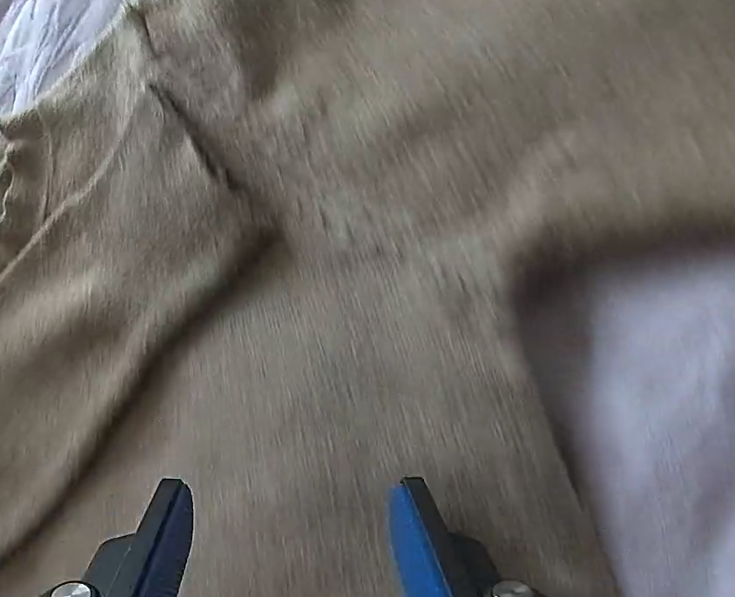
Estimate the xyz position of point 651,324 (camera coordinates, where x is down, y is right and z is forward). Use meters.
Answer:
(0.004, 0.061, 0.104)

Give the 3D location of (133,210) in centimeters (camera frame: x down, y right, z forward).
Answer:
(-3.2, -7.9, 17.2)

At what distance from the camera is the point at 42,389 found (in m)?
0.19

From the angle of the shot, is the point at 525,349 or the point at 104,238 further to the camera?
the point at 104,238

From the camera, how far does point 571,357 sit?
0.368 feet

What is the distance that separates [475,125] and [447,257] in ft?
0.11

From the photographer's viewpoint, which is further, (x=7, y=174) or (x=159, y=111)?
(x=7, y=174)

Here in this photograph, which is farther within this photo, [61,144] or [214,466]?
[61,144]

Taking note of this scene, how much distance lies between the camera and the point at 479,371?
120 millimetres

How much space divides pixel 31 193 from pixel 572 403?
0.23 m

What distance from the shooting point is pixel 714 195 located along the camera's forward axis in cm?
9.7

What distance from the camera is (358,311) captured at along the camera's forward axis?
13.8cm

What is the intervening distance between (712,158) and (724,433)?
0.06 meters

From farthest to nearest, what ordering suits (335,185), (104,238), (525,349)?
(104,238) → (335,185) → (525,349)

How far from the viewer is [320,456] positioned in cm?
13.5

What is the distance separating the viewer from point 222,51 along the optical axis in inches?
6.31

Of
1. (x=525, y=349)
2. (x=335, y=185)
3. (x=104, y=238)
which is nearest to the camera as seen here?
(x=525, y=349)

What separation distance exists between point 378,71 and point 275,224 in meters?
0.05

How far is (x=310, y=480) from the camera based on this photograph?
13.6 centimetres

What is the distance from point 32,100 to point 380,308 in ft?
0.72

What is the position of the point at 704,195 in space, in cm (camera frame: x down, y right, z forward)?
(-2.4, 7.3, 9.8)

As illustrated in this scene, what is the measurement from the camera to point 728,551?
0.08 meters

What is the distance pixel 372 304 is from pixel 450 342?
0.02 metres
